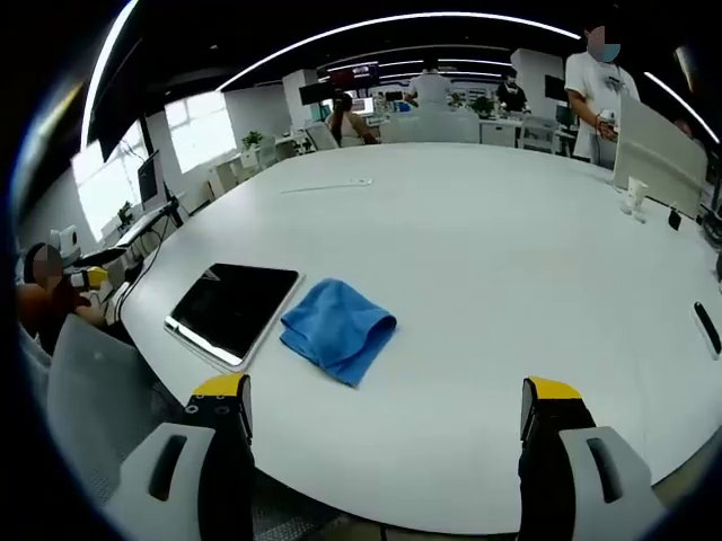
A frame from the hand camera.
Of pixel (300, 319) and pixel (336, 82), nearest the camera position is pixel (300, 319).
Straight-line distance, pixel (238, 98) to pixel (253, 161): 212.0 cm.
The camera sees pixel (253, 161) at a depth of 344.3 cm.
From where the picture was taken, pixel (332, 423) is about 16.3 cm away.
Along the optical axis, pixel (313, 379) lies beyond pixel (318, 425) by 3.5 cm.
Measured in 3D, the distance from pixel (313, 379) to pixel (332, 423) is 4.7 cm.
